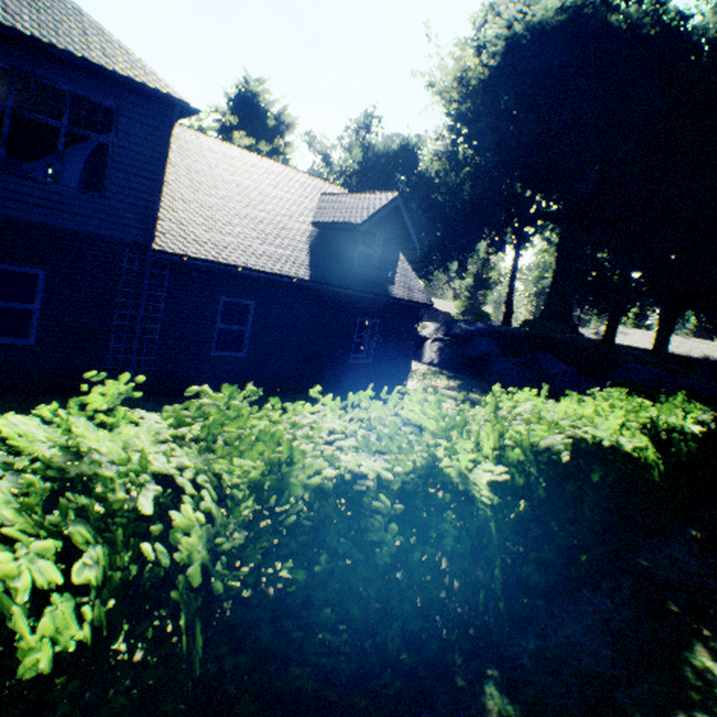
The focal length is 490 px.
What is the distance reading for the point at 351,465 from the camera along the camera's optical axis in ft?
11.0

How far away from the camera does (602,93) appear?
95.9ft

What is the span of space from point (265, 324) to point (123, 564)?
467 inches

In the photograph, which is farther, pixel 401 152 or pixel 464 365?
pixel 401 152

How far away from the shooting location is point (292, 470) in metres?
3.00

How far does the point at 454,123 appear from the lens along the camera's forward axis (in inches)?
1580

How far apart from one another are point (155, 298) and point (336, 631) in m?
9.87

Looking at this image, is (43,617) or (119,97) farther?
(119,97)

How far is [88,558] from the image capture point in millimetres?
2190

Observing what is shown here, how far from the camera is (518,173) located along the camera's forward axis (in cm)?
4204

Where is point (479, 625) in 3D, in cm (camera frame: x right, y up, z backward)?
(137, -296, -564)

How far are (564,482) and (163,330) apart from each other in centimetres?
986

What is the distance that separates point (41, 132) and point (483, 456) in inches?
734

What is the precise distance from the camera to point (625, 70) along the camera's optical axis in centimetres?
2845

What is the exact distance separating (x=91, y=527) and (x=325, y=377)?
45.1 ft

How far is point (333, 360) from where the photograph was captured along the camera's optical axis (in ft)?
53.0

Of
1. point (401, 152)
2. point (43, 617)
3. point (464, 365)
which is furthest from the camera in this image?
point (401, 152)

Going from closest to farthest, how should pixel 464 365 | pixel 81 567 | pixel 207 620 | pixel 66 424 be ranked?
pixel 81 567 < pixel 207 620 < pixel 66 424 < pixel 464 365

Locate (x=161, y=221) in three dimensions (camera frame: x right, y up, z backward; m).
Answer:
(-4.92, 3.50, -12.20)

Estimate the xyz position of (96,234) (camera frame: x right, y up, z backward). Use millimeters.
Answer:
(-5763, 2770, -10779)

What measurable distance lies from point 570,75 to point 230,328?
90.7 feet

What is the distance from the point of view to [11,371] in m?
10.4

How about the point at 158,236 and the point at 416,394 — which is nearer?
the point at 416,394
